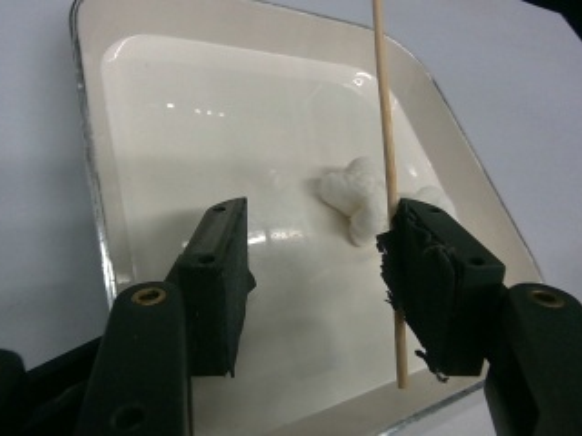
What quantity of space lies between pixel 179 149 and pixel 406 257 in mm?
76

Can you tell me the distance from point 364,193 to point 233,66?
0.072 metres

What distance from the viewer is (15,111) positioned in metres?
0.106

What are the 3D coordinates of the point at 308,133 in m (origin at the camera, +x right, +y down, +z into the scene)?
(0.007, -0.033, 0.153)

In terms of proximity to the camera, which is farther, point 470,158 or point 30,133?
point 470,158

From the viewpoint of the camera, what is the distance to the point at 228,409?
0.314 feet

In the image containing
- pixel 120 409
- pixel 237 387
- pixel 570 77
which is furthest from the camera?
pixel 570 77

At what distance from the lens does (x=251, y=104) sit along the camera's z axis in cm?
14.7

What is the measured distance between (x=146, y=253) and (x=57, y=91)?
5.7cm

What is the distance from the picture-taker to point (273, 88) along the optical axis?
15.6 cm

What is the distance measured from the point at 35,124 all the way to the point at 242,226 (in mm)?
67

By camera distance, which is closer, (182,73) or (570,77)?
(182,73)

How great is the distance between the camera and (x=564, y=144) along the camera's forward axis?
0.269 meters

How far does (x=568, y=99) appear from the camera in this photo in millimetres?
313

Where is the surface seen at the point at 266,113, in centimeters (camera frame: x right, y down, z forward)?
(-0.9, -3.9, 14.8)

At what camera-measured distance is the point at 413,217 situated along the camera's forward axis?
0.295 feet

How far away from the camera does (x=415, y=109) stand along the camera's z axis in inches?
7.24

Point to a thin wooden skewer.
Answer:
(386, 117)
